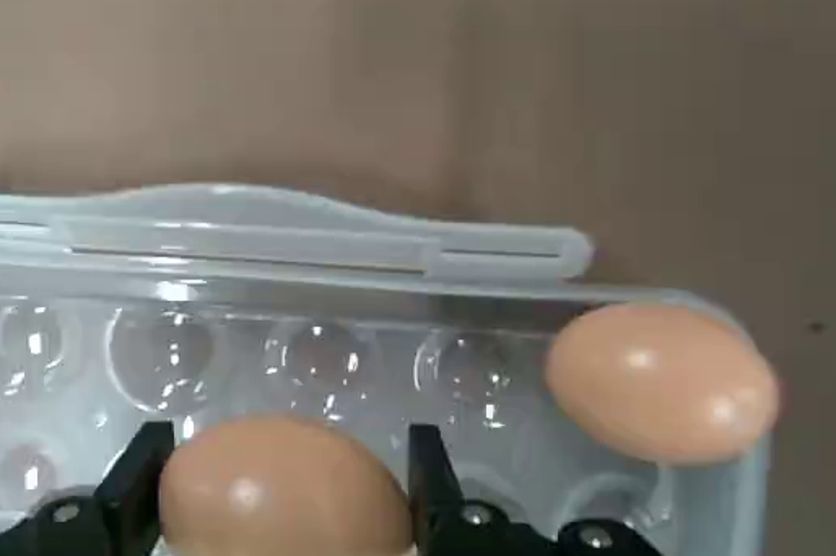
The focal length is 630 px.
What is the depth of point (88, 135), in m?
0.204
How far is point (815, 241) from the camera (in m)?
0.195
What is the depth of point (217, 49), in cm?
20.0
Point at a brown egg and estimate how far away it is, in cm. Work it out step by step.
Location: (657, 381)
Opposite edges: (662, 306), (662, 460)
Size in the image = 460 - 306 = 154 px
Real size ≈ 4.0 cm
Depth = focal length × real size / size in the image = 630 × 4.0 / 154 = 16.4 cm
